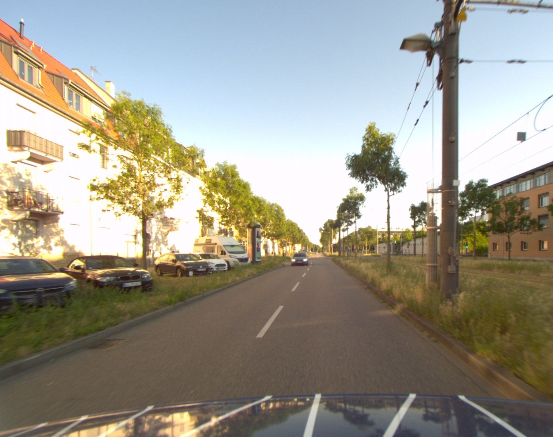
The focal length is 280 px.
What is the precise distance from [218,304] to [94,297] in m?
3.27

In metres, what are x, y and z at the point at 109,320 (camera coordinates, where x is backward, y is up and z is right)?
(-6.62, -2.30, -3.61)

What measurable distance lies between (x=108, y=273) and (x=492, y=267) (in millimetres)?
21661

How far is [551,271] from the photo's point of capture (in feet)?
41.8

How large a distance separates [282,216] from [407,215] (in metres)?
19.6

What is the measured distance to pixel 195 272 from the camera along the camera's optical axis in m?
16.2

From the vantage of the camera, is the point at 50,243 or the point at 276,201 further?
the point at 276,201

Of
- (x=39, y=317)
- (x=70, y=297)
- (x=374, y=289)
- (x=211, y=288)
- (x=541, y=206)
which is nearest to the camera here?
(x=39, y=317)

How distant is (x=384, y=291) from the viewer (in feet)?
28.6

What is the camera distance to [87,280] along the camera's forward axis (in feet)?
30.7

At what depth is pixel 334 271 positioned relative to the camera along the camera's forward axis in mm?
22508

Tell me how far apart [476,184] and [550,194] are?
77.2ft

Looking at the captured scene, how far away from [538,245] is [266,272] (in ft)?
140

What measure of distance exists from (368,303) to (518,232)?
129 feet

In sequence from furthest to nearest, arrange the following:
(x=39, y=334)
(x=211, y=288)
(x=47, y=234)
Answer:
(x=47, y=234)
(x=211, y=288)
(x=39, y=334)

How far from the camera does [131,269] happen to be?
1090cm

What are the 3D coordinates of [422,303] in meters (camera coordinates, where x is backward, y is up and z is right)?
(-5.93, -1.96, 3.47)

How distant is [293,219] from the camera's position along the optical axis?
7182cm

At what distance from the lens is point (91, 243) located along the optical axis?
2345 centimetres

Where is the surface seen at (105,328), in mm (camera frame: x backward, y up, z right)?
(-6326, -2360, -3548)

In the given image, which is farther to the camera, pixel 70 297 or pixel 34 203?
pixel 34 203

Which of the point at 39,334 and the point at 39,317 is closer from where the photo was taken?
the point at 39,334

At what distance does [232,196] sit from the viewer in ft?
82.5
